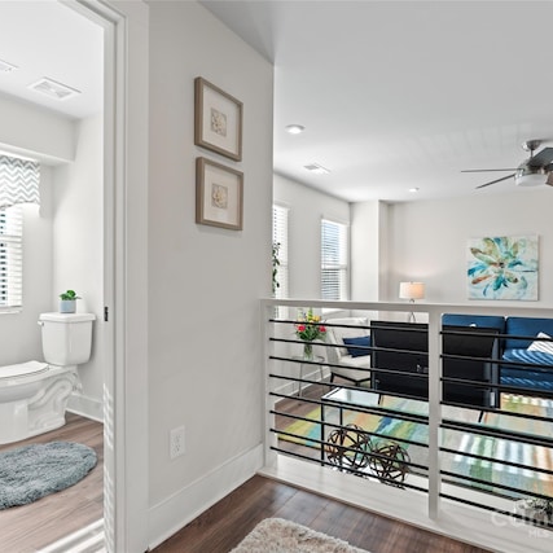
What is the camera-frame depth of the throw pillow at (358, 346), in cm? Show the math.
Edges: (342, 341), (371, 341)
Actual size across the view ≈ 34.2 cm
Size in pixels = 371 - 342 = 29 px
Focal length ≈ 400 px
Distance from the camera = focal length * actual size / size in pixels = 400 * 34.2 / 29 = 471.7 cm
